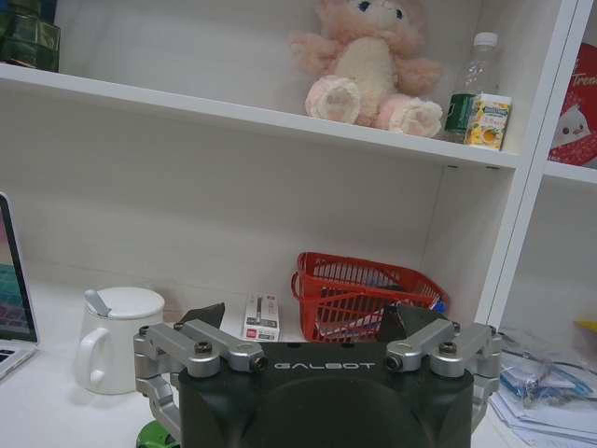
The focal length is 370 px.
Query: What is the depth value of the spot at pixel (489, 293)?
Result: The depth is 20.0 in.
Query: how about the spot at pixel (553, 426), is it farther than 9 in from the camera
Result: yes
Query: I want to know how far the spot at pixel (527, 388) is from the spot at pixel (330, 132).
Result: Straight line: 17.8 in.
